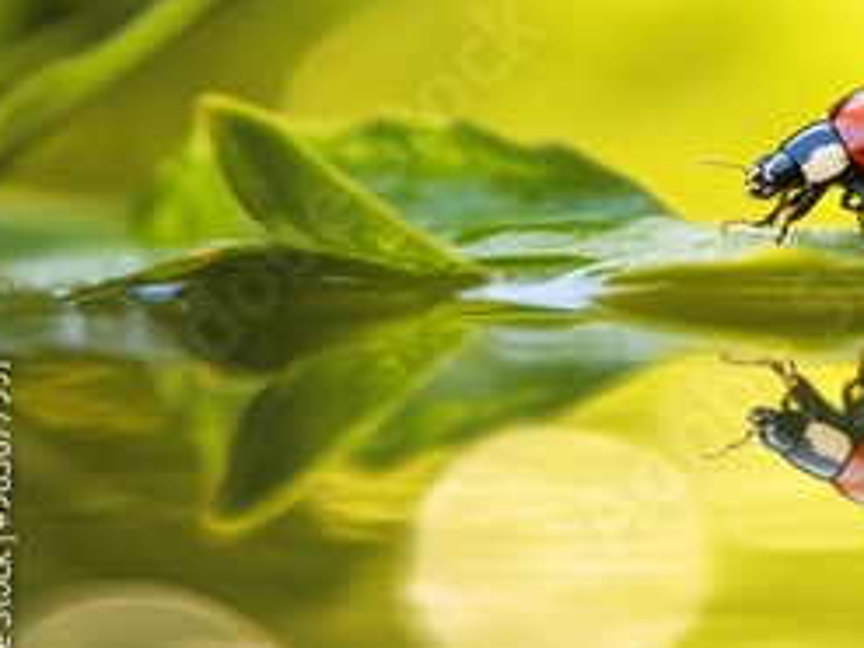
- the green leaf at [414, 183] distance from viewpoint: 0.065 m
